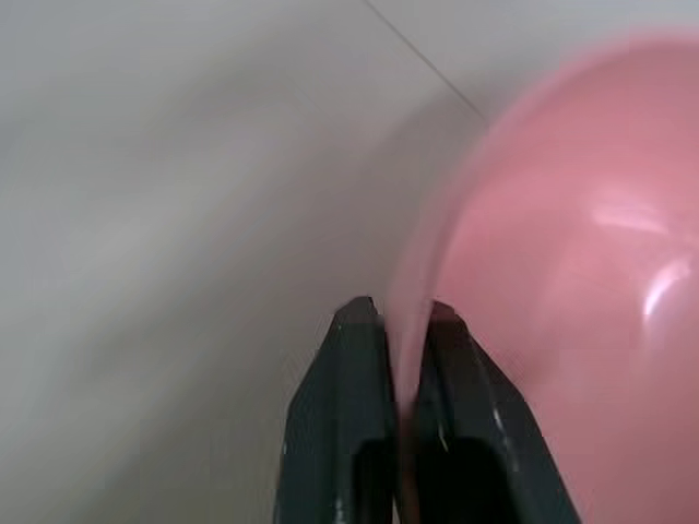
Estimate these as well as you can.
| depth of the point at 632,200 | 124 millimeters |
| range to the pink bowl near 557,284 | 121 millimeters |
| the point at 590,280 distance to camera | 125 millimeters |
